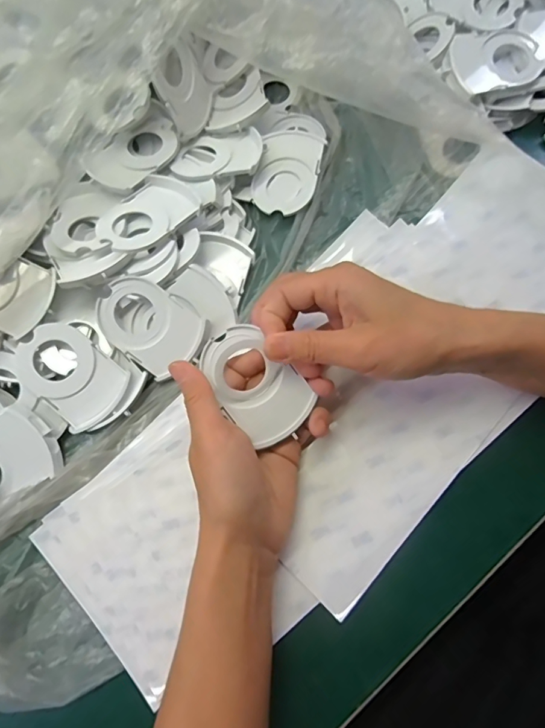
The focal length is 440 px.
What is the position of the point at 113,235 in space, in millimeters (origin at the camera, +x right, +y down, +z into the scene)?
(-116, -93, 319)

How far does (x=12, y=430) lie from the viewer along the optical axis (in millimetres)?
304

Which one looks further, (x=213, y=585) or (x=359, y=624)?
(x=359, y=624)

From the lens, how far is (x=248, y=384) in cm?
29.8

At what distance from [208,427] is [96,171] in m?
0.24

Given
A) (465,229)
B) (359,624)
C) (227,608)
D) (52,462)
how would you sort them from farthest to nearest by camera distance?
(465,229)
(52,462)
(359,624)
(227,608)

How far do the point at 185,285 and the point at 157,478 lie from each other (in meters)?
0.14

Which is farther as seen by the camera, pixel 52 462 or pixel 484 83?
pixel 484 83

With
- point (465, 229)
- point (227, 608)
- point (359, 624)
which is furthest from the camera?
point (465, 229)

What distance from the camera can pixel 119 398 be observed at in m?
0.32

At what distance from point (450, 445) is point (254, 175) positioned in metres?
0.27

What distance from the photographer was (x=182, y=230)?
1.130 feet

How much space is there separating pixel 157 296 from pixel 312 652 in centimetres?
25.3

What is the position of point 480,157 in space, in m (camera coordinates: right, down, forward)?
(0.165, -0.164, 0.346)

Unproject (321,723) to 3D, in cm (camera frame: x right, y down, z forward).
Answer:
(2.9, 21.2, 25.8)

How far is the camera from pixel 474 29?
0.38m

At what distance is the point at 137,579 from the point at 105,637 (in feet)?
0.12

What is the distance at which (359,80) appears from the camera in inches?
12.93

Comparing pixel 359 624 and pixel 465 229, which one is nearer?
pixel 359 624

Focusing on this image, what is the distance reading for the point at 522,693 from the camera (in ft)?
1.04

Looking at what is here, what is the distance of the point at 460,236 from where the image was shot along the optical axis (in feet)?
1.13

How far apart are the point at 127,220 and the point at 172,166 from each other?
68 mm

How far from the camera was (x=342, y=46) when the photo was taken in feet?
1.05
